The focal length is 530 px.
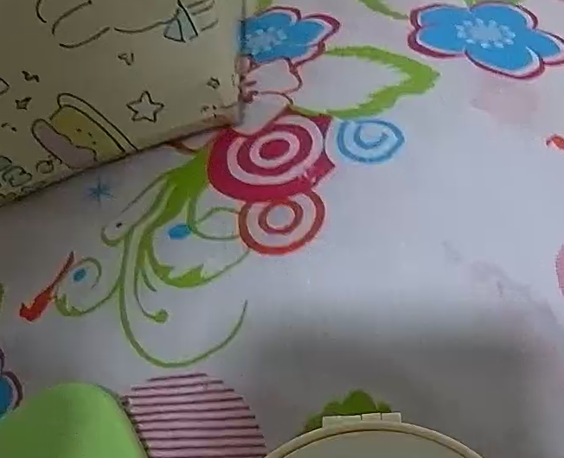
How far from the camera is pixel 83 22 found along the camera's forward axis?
174mm

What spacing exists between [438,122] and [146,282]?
0.123 meters

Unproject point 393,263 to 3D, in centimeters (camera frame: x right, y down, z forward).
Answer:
(3.4, 1.0, 16.0)

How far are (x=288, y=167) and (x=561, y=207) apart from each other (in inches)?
3.87

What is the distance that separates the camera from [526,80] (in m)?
0.213

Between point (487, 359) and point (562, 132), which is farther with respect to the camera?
point (562, 132)

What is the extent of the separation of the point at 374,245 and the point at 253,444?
0.235 ft

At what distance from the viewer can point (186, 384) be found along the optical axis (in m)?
0.149

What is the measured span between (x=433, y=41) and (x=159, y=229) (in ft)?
0.513

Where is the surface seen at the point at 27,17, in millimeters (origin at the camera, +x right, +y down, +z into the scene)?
(-92, -81, 166)

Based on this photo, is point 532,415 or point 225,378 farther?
point 225,378

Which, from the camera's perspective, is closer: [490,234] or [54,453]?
[54,453]

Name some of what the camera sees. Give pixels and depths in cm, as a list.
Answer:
- flowered tablecloth [464, 241]: 16.1 cm
- fabric storage box [32, 77]: 18.4 cm

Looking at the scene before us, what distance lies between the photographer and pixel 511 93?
20.8 centimetres

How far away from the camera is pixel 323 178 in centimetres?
19.2

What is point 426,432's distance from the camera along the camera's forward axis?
0.337 ft

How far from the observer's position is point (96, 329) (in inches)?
6.73

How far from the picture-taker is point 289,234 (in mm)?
177
